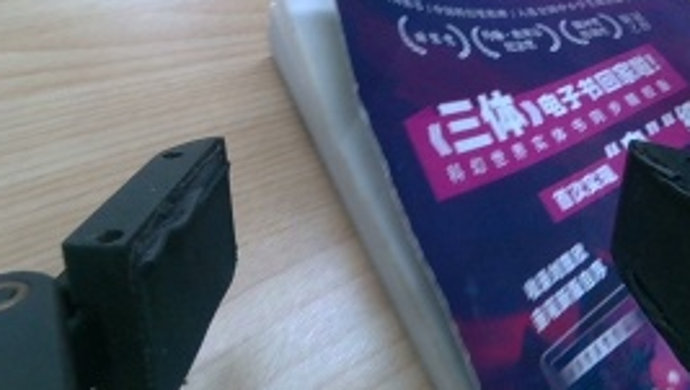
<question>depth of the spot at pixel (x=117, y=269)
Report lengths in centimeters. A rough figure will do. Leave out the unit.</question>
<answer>7</answer>
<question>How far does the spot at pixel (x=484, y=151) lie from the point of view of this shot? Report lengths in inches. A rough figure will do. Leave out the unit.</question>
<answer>6</answer>
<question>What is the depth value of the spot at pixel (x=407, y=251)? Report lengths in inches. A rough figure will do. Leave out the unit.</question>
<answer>5</answer>
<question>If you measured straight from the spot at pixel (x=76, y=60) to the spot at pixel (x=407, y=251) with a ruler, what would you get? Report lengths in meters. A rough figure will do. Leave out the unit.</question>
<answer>0.12</answer>
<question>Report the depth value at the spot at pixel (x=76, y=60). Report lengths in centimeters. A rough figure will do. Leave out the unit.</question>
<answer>18</answer>
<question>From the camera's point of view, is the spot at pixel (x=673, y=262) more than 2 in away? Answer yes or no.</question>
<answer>yes</answer>
